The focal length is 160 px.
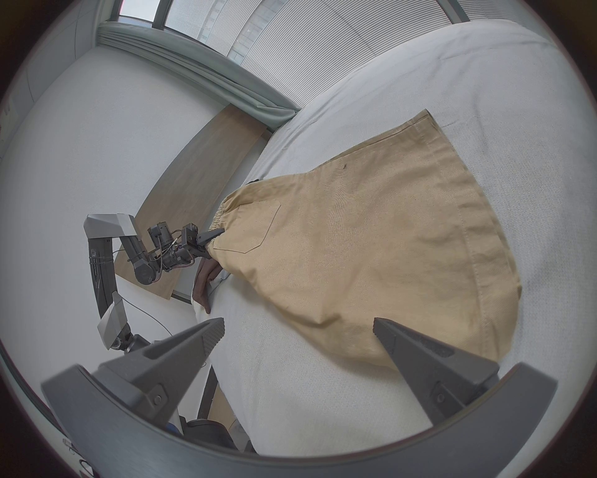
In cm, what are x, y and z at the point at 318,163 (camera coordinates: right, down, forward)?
(4.4, -16.3, 32.5)

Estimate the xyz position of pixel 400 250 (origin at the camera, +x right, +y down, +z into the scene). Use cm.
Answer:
(8.4, 0.9, 11.8)

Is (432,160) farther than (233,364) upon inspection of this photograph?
No

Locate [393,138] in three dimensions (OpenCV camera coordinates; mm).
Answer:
(122, -128, 166)

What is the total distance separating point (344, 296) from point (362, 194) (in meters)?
0.12

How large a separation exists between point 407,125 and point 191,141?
120.4cm

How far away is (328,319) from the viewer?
0.13 m

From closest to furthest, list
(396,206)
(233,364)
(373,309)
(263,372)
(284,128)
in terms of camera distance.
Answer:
(373,309) → (396,206) → (263,372) → (233,364) → (284,128)

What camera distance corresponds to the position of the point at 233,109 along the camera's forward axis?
1022mm

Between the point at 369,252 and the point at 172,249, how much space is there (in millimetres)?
397

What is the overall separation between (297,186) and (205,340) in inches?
10.70

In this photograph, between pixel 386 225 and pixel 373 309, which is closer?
pixel 373 309

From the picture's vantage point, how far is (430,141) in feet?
0.42

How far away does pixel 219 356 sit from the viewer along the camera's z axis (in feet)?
0.91

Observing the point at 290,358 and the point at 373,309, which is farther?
the point at 290,358

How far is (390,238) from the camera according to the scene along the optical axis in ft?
0.43

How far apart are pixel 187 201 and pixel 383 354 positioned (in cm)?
106.4

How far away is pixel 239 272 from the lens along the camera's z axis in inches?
9.90

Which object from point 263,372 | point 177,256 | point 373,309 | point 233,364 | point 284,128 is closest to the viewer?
point 373,309

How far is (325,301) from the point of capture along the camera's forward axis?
0.475 feet

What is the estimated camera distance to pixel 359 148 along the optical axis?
0.21 meters

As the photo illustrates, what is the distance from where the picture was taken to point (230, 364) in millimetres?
236

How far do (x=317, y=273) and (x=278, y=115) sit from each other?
1307mm
